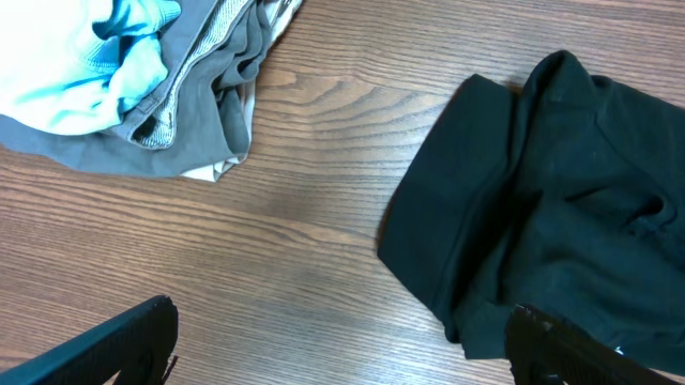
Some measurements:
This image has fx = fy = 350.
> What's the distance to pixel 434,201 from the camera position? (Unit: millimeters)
281 mm.
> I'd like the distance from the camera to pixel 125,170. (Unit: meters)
0.253 m.
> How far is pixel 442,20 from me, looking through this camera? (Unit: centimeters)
28.4 cm.
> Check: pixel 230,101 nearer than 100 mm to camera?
No.
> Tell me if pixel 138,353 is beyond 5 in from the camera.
No.
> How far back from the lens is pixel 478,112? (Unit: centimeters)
27.5 cm.
